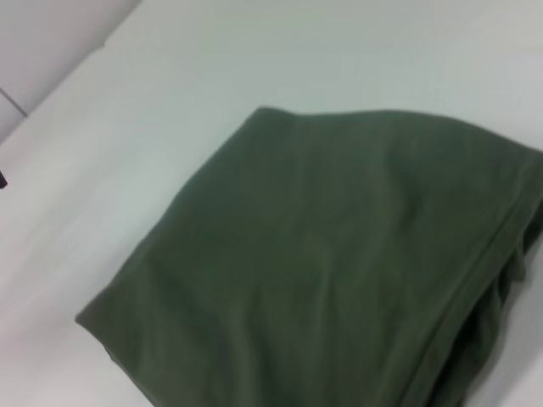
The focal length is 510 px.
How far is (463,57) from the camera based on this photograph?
0.413 m

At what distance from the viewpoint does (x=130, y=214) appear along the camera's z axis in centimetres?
50.5

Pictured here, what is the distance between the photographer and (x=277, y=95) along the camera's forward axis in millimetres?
508

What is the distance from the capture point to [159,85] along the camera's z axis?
65.8cm

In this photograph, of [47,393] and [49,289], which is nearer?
[47,393]

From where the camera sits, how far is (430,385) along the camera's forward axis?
0.846ft

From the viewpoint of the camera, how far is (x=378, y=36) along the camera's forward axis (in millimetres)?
486

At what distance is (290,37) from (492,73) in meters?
0.246

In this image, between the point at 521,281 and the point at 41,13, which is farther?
the point at 41,13

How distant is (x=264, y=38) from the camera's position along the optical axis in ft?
1.951

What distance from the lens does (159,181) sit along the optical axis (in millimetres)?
516

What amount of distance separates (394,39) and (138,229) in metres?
0.294

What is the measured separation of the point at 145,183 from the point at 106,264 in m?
0.096

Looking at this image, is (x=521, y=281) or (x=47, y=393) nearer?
(x=521, y=281)

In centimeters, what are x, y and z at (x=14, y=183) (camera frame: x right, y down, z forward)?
(-34.2, -2.8, 67.9)

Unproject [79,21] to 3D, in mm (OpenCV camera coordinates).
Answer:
(-322, -301, 850)

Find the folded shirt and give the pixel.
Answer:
(339, 255)

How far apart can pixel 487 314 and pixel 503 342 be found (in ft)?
0.051
